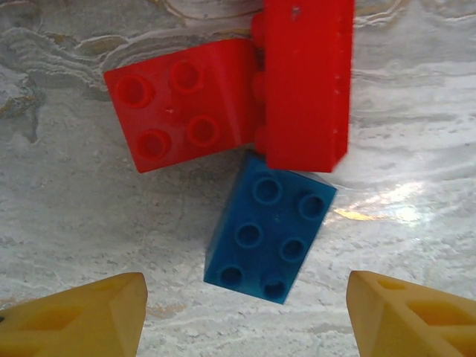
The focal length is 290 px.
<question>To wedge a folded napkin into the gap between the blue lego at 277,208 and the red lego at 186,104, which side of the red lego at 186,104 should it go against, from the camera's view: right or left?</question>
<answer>right</answer>
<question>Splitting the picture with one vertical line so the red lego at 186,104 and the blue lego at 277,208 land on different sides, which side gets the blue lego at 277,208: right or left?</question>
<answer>right</answer>
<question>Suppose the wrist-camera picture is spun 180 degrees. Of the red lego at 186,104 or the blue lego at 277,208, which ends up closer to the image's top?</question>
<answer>the blue lego</answer>
